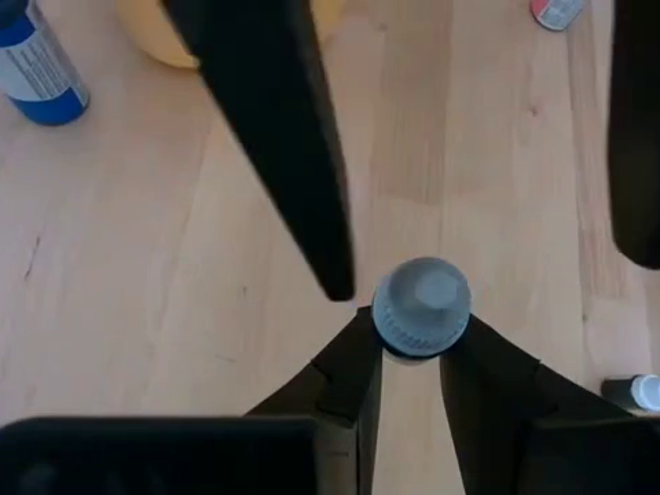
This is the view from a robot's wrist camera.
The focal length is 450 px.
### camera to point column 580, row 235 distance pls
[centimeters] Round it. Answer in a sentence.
The depth of point column 580, row 235 is 27 centimeters.

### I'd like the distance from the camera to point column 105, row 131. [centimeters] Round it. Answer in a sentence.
The camera sees point column 105, row 131 at a depth of 26 centimeters.

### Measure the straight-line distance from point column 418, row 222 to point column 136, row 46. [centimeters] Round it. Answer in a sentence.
The actual distance between point column 418, row 222 and point column 136, row 46 is close to 20 centimeters.

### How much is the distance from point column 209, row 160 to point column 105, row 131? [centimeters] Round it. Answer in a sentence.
Going straight from point column 209, row 160 to point column 105, row 131 covers 6 centimeters.

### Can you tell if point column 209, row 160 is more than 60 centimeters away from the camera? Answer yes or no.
No

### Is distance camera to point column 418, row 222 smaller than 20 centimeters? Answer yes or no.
No

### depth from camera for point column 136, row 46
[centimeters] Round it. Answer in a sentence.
The photo places point column 136, row 46 at a depth of 28 centimeters.

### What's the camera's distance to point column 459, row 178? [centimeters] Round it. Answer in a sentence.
Seen from the camera, point column 459, row 178 lies at a depth of 28 centimeters.

